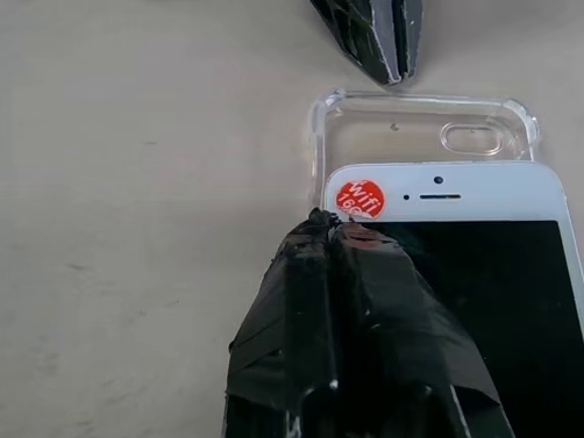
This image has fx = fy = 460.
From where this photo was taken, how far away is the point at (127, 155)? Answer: That's 11.7cm.
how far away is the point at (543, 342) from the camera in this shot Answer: About 9.6cm.
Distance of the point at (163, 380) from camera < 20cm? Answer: Yes.
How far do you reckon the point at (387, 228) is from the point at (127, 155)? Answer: I'd say 6.8cm.
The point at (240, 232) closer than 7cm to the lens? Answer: No.
